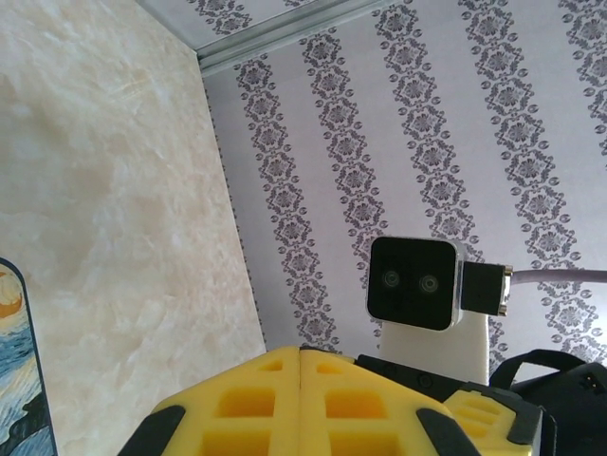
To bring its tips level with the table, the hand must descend 0.21 meters.
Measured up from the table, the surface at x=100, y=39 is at 0.00 meters.
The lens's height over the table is 0.24 meters.
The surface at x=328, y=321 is 0.10 meters above the table.
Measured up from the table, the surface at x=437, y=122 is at 0.36 meters.
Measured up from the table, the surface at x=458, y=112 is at 0.40 meters.
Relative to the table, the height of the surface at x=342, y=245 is 0.15 meters.
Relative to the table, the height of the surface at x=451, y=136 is 0.37 meters.
